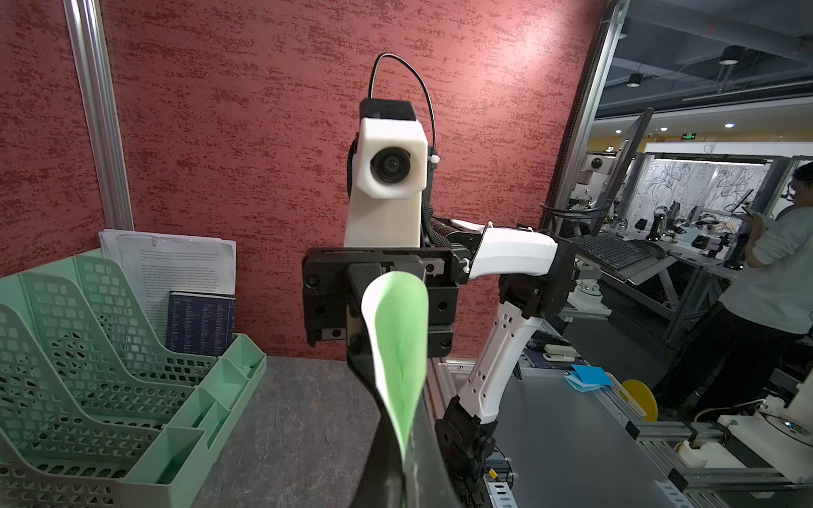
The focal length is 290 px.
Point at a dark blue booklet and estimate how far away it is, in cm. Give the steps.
Position in the image: (199, 313)
Edges: (198, 354), (202, 293)
Size in pixels = sqrt((202 - 198)**2 + (354 - 293)**2) = 61 px
Real size ~ 12.9 cm
Depth = focal length * real size / size in pixels = 290 * 12.9 / 61 = 61.3 cm
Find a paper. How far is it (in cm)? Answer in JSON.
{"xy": [165, 263], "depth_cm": 61.7}
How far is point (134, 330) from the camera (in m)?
0.580
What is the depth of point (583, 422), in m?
0.716
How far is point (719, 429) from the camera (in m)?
0.742
